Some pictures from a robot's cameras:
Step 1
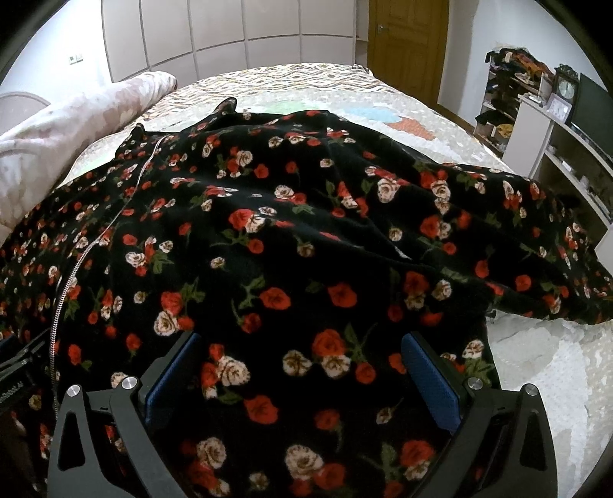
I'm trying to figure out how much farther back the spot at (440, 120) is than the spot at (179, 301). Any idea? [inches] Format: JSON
{"value_in": 8.2}
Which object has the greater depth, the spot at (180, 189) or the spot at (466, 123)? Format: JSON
{"value": "spot at (466, 123)"}
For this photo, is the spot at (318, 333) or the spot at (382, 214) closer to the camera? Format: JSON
{"value": "spot at (318, 333)"}
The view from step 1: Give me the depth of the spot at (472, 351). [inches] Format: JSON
{"value_in": 3.3}
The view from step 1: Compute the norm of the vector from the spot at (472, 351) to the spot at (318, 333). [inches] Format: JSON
{"value_in": 3.0}
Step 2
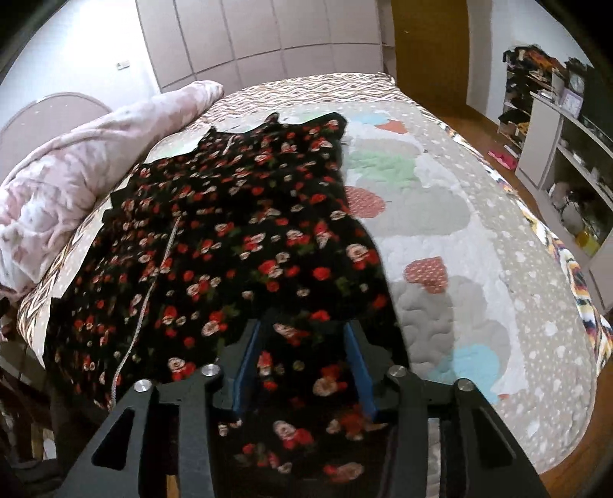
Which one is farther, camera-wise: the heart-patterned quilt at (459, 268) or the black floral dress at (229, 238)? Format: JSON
{"value": "black floral dress"}
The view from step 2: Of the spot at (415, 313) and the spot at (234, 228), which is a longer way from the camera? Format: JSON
{"value": "spot at (234, 228)"}
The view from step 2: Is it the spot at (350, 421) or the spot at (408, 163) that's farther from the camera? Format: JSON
{"value": "spot at (408, 163)"}
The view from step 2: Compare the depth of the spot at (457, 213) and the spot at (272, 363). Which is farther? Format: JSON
{"value": "spot at (457, 213)"}
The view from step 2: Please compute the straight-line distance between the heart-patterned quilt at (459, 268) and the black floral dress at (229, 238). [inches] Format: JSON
{"value_in": 9.8}
